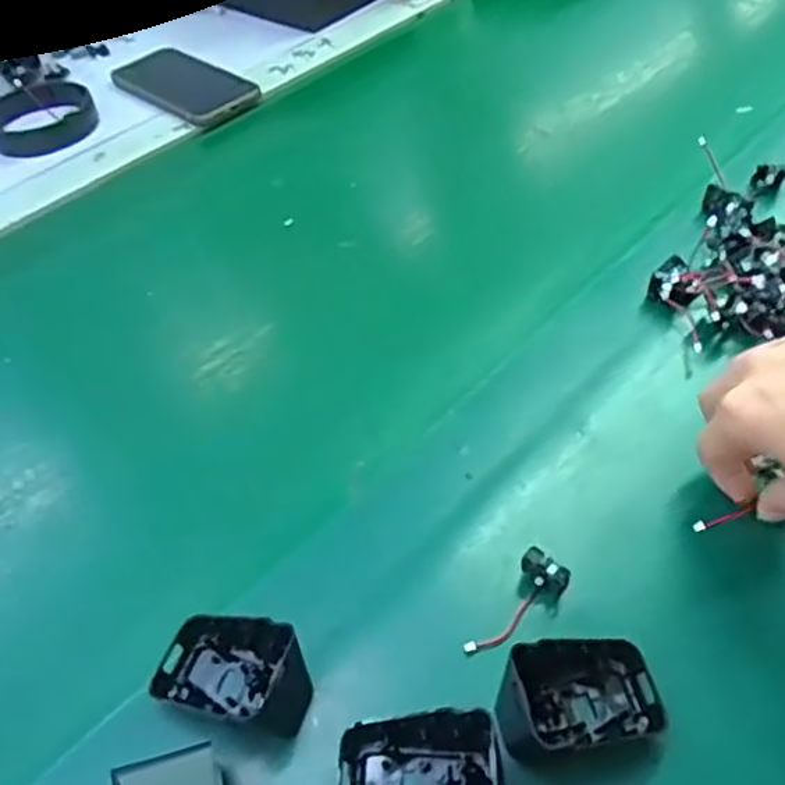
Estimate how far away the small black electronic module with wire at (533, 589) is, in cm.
37.9
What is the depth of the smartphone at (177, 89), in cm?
77.5
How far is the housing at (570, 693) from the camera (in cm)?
33.8
